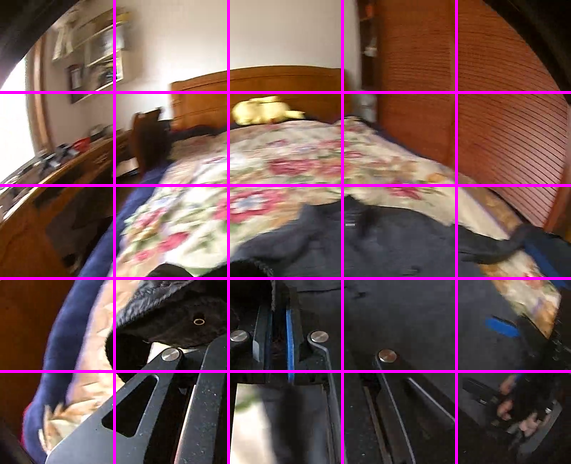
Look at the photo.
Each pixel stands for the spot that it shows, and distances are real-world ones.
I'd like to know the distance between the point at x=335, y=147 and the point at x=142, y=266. 102.2cm.
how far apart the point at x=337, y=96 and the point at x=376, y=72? 41.4cm.
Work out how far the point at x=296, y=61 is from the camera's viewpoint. 130.9cm.
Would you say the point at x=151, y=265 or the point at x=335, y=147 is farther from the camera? The point at x=335, y=147.
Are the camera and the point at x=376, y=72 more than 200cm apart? No.
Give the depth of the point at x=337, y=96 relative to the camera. 147.5cm.
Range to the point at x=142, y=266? 43.7cm.
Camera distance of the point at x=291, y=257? 40.8cm.
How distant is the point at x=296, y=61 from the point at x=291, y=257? 171.4cm.
